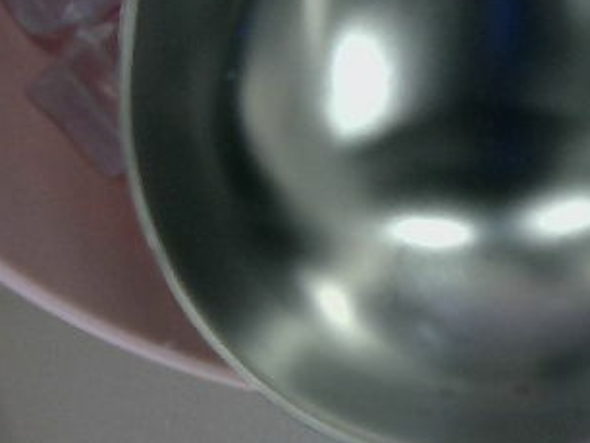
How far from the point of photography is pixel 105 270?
152 mm

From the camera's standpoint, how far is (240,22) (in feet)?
0.411

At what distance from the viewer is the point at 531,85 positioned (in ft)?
0.408

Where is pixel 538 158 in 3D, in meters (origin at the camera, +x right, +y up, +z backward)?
(0.035, 0.009, -0.124)

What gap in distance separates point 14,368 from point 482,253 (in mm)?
190

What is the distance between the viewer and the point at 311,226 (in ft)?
0.409

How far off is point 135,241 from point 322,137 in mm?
45

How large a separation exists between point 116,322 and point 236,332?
0.120ft

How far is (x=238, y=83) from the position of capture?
0.411ft

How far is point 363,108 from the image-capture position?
12.8 centimetres

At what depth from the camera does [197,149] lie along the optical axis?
0.400ft

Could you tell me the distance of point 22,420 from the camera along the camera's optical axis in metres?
0.285

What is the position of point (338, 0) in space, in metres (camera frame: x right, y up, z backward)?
(0.006, 0.032, -0.127)

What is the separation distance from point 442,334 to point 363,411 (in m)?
0.015

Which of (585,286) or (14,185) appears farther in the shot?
(14,185)

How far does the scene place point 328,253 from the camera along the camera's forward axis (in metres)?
0.124

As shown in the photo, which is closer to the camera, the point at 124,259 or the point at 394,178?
the point at 394,178

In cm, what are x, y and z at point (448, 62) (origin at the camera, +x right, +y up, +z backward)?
(2.2, 2.3, -12.7)

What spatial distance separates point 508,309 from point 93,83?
0.082 metres

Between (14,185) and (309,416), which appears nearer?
(309,416)

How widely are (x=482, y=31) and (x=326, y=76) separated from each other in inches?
0.93
